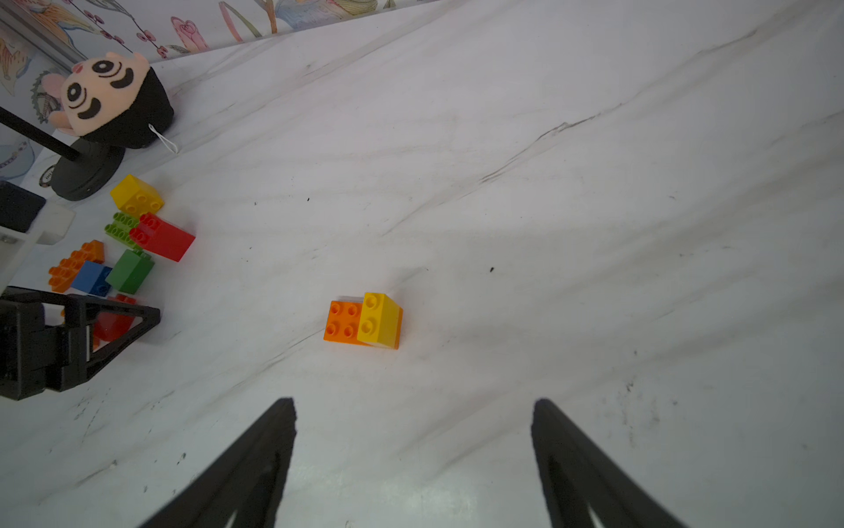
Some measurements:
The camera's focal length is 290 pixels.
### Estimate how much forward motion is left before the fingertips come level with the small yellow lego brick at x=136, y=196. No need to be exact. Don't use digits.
Twenty-seven centimetres

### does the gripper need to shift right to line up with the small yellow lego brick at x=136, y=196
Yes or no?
No

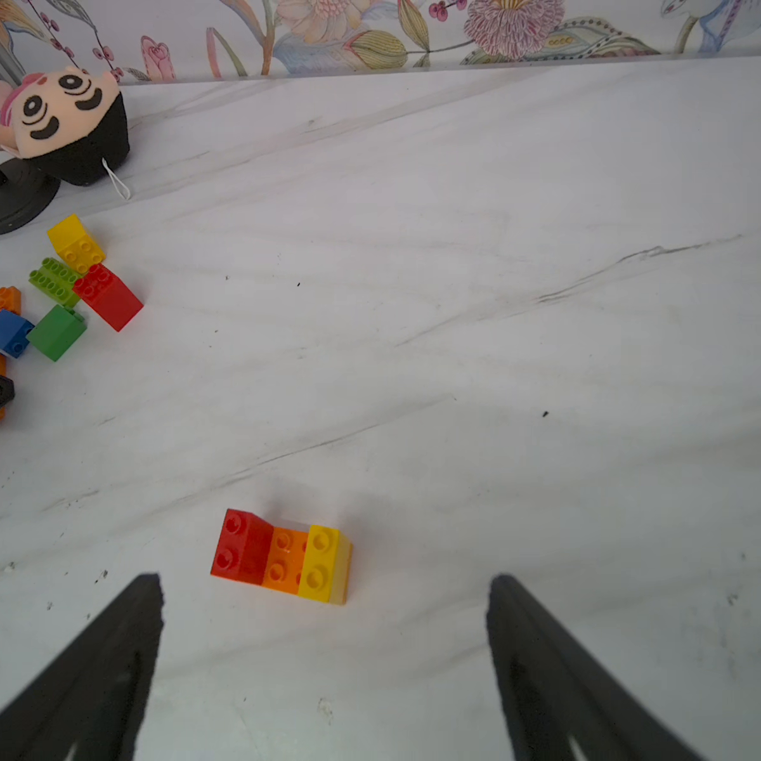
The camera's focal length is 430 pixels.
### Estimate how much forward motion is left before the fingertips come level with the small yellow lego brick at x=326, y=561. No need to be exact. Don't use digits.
Nine centimetres

